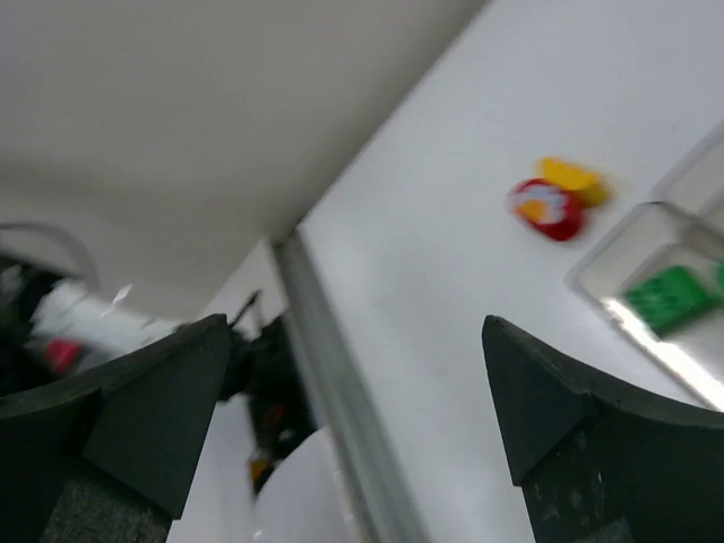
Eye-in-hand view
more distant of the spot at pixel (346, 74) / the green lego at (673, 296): the spot at pixel (346, 74)
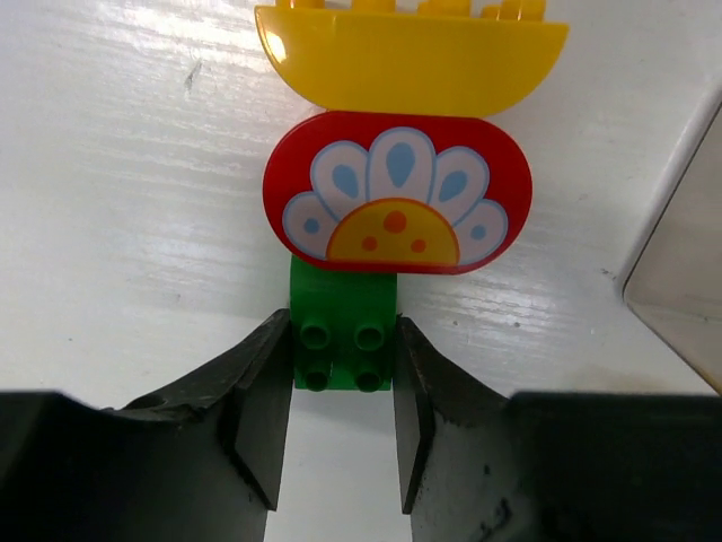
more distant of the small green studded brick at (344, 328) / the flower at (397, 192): the small green studded brick
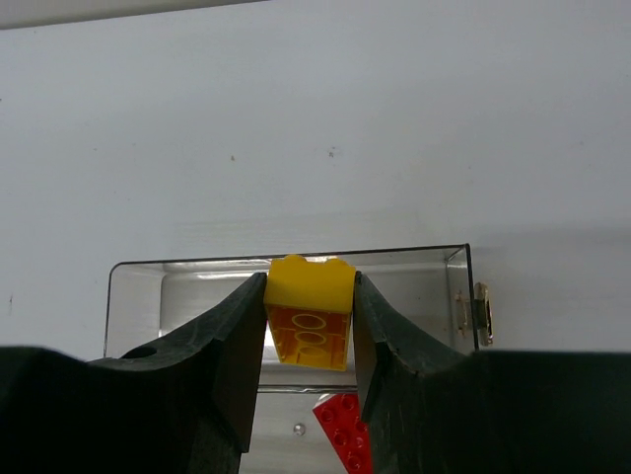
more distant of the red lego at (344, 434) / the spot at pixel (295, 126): the spot at pixel (295, 126)
